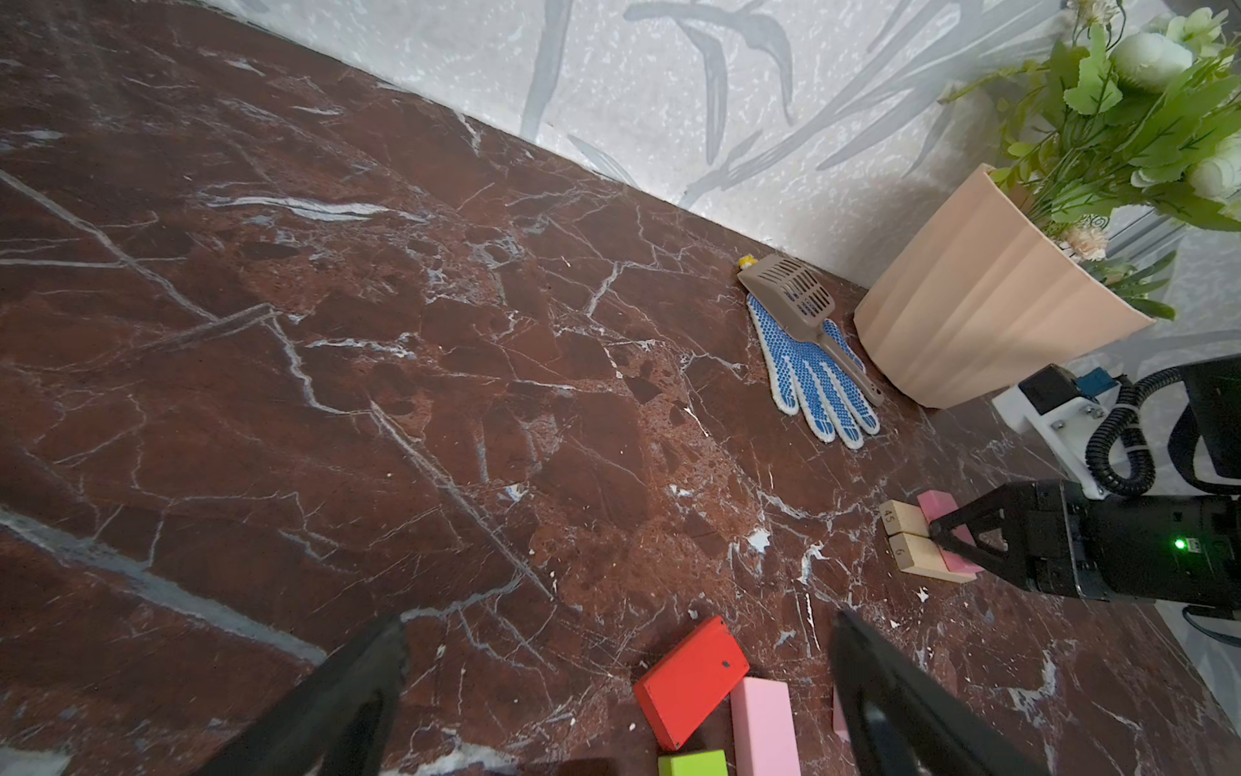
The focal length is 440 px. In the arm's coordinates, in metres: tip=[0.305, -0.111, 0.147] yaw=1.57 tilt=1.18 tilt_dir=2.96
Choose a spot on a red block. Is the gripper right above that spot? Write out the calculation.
Red block: pixel (691, 680)
Where the gripper would land: (481, 702)
Offset right in the image ≈ 0.100 m
Offset up in the image ≈ 0.010 m
Image right, in the arm's axes = (cos(yaw), sin(yaw)) = (cos(1.57), sin(1.57)) = (0.001, 1.000)
Image up, in the arm's axes = (-sin(yaw), cos(yaw)) = (-1.000, 0.001)
Move = offset right · image right + offset up · image up = 0.100 · (0.001, 1.000) + 0.010 · (-1.000, 0.001) = (-0.010, 0.100) m
Target = tip + move = (0.305, -0.111) + (-0.010, 0.100) = (0.295, -0.011) m
Length of the move = √((-0.010)² + 0.100²) = 0.100 m
Lined up (within 0.02 m)? 0.100 ≥ 0.02, so no
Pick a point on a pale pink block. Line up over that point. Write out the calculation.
Pale pink block: pixel (937, 502)
Where the gripper would land: (481, 702)
Offset right in the image ≈ 0.351 m
Offset up in the image ≈ 0.139 m
Image right, in the arm's axes = (cos(yaw), sin(yaw)) = (cos(1.57), sin(1.57)) = (0.001, 1.000)
Image up, in the arm's axes = (-sin(yaw), cos(yaw)) = (-1.000, 0.001)
Move = offset right · image right + offset up · image up = 0.351 · (0.001, 1.000) + 0.139 · (-1.000, 0.001) = (-0.139, 0.351) m
Target = tip + move = (0.305, -0.111) + (-0.139, 0.351) = (0.166, 0.240) m
Length of the move = √((-0.139)² + 0.351²) = 0.378 m
Lined up before the move (within 0.02 m)? 0.378 ≥ 0.02, so no
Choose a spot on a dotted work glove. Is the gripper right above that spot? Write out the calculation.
Dotted work glove: pixel (812, 383)
Where the gripper would land: (481, 702)
Offset right in the image ≈ 0.270 m
Offset up in the image ≈ 0.249 m
Image right, in the arm's axes = (cos(yaw), sin(yaw)) = (cos(1.57), sin(1.57)) = (0.001, 1.000)
Image up, in the arm's axes = (-sin(yaw), cos(yaw)) = (-1.000, 0.001)
Move = offset right · image right + offset up · image up = 0.270 · (0.001, 1.000) + 0.249 · (-1.000, 0.001) = (-0.249, 0.270) m
Target = tip + move = (0.305, -0.111) + (-0.249, 0.270) = (0.056, 0.159) m
Length of the move = √((-0.249)² + 0.270²) = 0.367 m
Lined up (within 0.02 m)? 0.367 ≥ 0.02, so no
